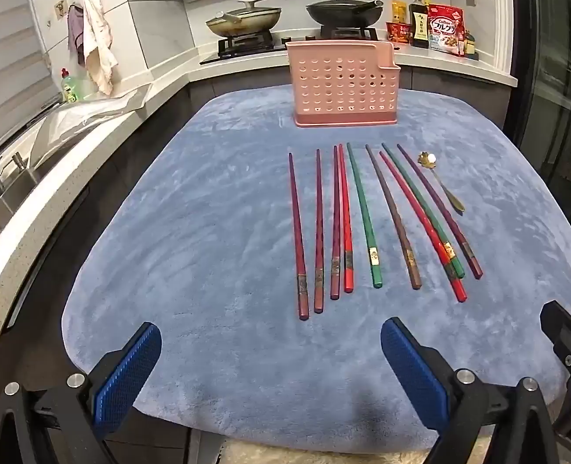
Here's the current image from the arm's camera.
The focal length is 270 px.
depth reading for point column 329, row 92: 39 centimetres
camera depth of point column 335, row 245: 25 centimetres
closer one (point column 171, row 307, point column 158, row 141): point column 171, row 307
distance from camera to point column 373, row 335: 19 centimetres
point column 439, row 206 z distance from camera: 28 centimetres
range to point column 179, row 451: 48 centimetres
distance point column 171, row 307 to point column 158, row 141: 59 centimetres
